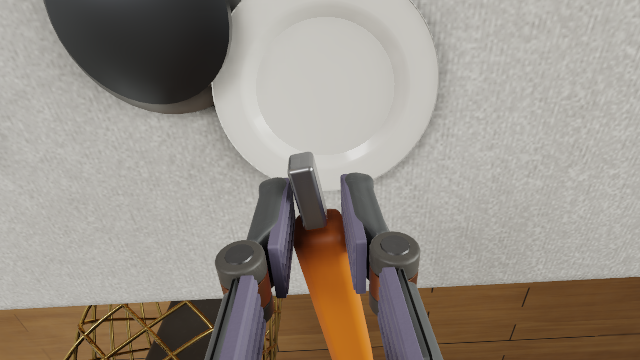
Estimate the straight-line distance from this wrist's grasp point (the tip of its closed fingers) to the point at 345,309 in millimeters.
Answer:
50

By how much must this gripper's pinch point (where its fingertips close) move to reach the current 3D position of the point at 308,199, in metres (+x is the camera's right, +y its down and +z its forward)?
(-0.004, -0.008, -0.008)

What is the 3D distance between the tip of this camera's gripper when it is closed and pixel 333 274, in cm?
2.6

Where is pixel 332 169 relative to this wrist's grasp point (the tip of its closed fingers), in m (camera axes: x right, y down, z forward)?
(0.012, -0.025, 0.170)

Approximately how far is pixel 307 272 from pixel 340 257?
0.053 feet

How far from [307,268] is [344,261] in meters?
0.016

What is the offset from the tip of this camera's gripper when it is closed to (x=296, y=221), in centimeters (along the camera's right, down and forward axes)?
(-0.9, 0.2, 1.1)

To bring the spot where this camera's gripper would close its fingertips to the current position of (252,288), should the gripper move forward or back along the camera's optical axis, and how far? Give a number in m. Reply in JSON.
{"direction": "back", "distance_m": 0.043}

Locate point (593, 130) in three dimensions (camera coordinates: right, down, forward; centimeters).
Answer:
(24.6, -4.4, 30.2)

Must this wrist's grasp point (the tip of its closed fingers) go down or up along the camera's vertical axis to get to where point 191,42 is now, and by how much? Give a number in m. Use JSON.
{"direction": "up", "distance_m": 0.110}

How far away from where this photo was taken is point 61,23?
0.226 m

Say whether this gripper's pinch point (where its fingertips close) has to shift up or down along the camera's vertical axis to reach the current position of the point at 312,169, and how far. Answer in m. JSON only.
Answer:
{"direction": "up", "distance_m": 0.020}

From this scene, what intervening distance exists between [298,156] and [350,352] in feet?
0.364

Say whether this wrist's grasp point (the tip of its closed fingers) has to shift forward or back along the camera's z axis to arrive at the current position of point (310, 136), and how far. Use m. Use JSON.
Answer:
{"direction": "forward", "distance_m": 0.161}

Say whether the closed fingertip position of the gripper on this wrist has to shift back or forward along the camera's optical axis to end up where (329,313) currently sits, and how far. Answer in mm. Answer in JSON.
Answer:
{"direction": "forward", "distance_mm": 21}

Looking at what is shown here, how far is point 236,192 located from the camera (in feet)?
1.084

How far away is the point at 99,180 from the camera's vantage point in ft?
1.054

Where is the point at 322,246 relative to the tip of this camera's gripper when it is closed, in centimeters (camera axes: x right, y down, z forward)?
(0.2, 1.1, -0.1)

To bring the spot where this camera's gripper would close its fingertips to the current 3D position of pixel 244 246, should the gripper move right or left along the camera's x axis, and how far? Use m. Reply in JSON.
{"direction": "left", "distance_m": 0.022}

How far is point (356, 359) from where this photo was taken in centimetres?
17.8
